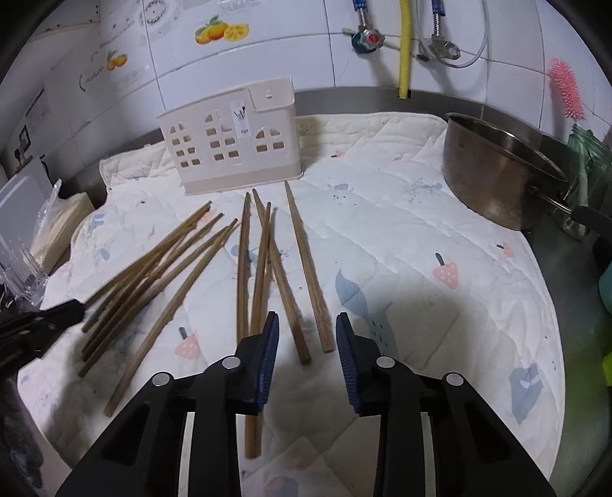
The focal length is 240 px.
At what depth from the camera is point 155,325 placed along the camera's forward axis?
0.17 m

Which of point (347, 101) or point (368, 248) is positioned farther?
point (347, 101)

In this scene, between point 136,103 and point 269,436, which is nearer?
point 269,436

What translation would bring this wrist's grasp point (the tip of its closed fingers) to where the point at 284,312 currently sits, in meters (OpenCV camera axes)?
(-0.017, 0.002, 0.041)

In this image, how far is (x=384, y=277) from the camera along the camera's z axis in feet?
0.59

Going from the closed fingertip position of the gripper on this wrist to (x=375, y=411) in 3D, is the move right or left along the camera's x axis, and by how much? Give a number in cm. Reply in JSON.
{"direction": "right", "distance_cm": 2.2}

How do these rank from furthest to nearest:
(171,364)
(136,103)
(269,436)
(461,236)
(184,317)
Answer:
(136,103), (461,236), (184,317), (171,364), (269,436)

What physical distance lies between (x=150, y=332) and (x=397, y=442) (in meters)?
0.20

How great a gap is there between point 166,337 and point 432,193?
1.065ft

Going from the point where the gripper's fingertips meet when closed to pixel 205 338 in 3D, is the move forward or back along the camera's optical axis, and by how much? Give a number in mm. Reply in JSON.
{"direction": "forward", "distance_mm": 32}

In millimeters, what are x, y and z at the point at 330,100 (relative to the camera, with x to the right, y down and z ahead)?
(43, -270, 331)

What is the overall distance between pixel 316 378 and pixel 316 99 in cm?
39.8

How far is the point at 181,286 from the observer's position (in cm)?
19.7

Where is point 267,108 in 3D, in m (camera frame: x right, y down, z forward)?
(-0.046, -0.185, 0.242)

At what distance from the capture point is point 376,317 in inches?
6.19

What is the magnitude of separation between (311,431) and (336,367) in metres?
0.04

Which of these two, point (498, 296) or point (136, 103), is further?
point (136, 103)

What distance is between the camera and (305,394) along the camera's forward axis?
0.415ft

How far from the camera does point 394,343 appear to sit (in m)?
0.14

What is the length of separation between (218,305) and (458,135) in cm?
30.0

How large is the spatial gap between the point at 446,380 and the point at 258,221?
0.756ft

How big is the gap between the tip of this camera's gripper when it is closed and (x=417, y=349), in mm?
76

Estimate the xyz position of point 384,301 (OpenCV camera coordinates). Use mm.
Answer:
(59, 31, 165)

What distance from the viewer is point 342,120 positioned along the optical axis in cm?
34.6

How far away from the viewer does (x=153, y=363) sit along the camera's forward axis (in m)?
0.15

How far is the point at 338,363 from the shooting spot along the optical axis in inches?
5.43

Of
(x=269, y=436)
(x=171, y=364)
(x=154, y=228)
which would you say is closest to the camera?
(x=269, y=436)
